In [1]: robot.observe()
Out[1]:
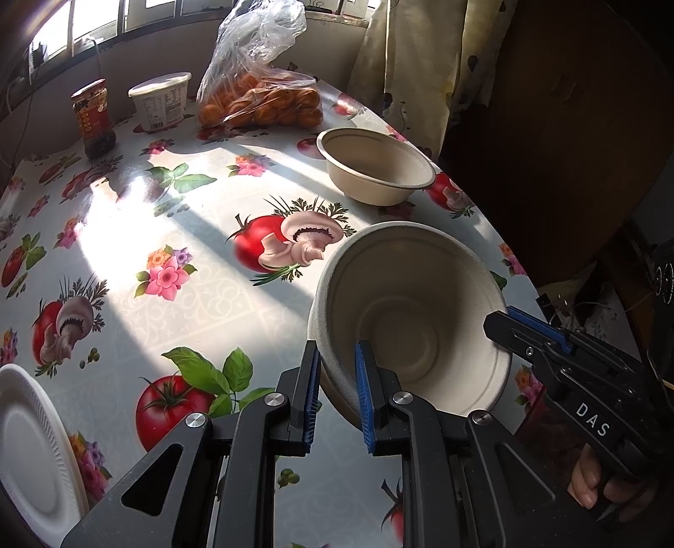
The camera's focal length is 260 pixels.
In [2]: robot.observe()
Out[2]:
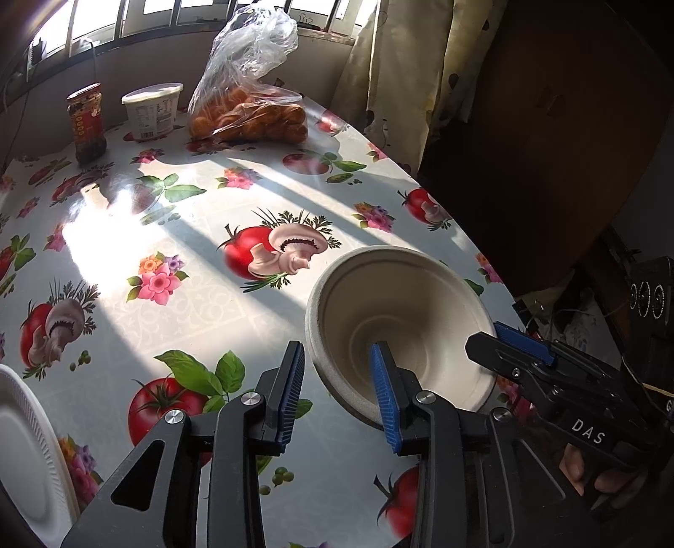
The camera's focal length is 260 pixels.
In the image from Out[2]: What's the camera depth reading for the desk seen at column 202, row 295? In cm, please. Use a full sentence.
From where the picture was taken, the desk seen at column 202, row 295 is about 18.7 cm away.
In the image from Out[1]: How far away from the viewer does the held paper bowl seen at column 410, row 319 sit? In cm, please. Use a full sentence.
The held paper bowl seen at column 410, row 319 appears at a camera distance of 18.0 cm.
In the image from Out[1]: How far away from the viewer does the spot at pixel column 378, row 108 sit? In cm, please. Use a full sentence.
The depth at the spot at pixel column 378, row 108 is 61.0 cm.
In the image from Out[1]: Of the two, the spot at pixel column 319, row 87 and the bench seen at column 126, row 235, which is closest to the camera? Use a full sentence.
Of the two, the spot at pixel column 319, row 87 and the bench seen at column 126, row 235, the one nearest the camera is the bench seen at column 126, row 235.
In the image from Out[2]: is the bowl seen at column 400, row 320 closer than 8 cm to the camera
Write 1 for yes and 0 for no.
0
